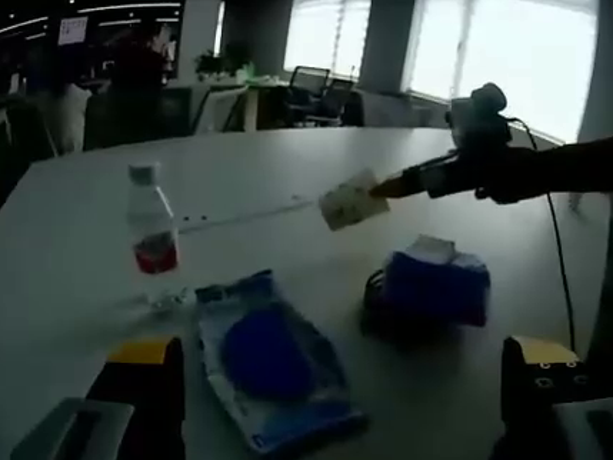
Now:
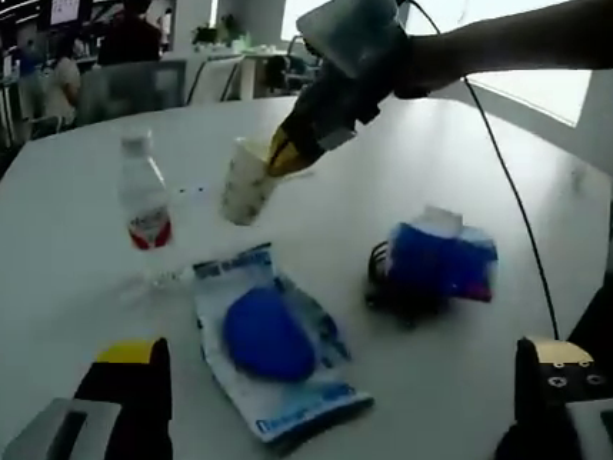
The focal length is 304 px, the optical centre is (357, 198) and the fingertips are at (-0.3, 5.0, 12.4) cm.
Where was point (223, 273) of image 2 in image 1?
[225, 298]
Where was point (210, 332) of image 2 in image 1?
[211, 352]
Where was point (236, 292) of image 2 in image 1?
[237, 315]
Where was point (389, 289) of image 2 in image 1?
[384, 314]
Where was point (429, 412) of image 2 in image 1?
[423, 429]
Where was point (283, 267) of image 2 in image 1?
[283, 293]
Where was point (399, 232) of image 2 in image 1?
[393, 260]
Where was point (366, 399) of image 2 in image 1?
[360, 417]
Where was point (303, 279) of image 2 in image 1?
[302, 304]
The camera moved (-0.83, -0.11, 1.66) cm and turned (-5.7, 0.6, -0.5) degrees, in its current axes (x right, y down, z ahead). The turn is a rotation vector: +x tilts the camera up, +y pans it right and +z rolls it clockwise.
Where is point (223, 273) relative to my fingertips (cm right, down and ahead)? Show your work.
Match in image 1: (225, 298)
Lens distortion: too large to triangulate
Depth ≈ 30.4 cm
Right of the camera ≈ -14.7 cm
Down from the camera ≈ 8.2 cm
Offset = (right, down, depth) − fingertips = (-14.7, 8.2, 30.4) − (-0.3, 5.0, 12.4) = (-14.4, 3.2, 18.0) cm
Is that point where the fingertips would close? no
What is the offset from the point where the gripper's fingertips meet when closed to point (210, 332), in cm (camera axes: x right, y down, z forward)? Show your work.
Match in image 1: (211, 352)
Lens distortion: too large to triangulate
Depth ≈ 24.8 cm
Right of the camera ≈ -14.1 cm
Down from the camera ≈ 12.9 cm
Offset = (right, down, depth) − fingertips = (-14.1, 12.9, 24.8) − (-0.3, 5.0, 12.4) = (-13.8, 7.9, 12.4) cm
Is that point where the fingertips would close? no
